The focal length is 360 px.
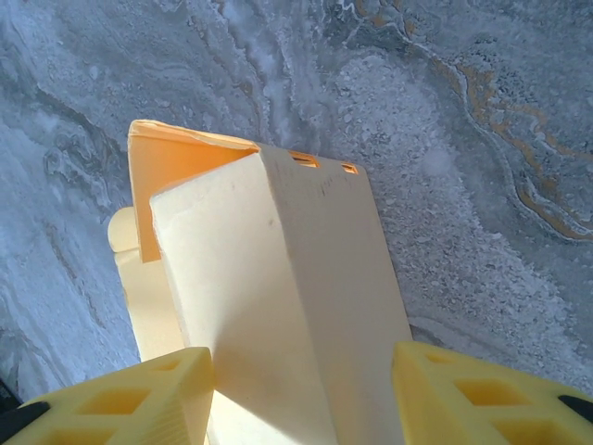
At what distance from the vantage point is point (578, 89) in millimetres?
131

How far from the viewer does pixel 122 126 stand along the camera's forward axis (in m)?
0.265

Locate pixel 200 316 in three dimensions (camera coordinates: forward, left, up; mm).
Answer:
(92, 25, -24)

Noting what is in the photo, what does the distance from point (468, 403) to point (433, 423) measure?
0.41 inches

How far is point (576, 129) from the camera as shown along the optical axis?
133 millimetres

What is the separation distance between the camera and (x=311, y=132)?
0.615 feet

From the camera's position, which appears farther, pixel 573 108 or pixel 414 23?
pixel 414 23

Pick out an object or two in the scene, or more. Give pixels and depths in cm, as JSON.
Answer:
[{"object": "folded pale panel", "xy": [278, 297], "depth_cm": 8.3}]

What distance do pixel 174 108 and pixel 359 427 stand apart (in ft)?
0.710

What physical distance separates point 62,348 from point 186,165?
0.332 m

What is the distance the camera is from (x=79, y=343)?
0.326m

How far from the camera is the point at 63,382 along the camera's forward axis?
348mm

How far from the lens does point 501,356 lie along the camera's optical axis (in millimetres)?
153

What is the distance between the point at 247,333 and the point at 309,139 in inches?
4.93

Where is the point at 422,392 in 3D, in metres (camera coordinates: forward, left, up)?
(0.073, -0.025, -0.035)

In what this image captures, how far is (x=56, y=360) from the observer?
35.0 centimetres

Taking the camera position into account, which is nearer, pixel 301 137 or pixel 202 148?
pixel 202 148

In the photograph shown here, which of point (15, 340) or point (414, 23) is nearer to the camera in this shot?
point (414, 23)
